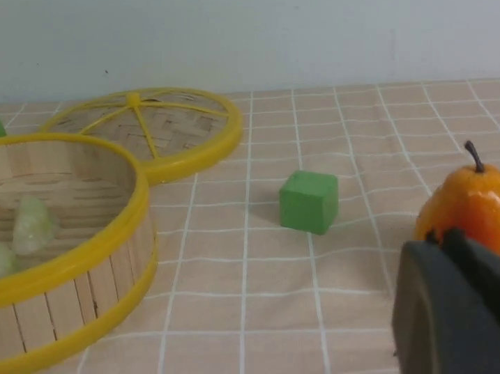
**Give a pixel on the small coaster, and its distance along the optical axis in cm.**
Can't see any small coaster

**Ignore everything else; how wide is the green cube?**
4.8 cm

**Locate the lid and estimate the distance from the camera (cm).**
(148, 130), 62.6 cm

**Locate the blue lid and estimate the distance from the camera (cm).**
No blue lid in this image

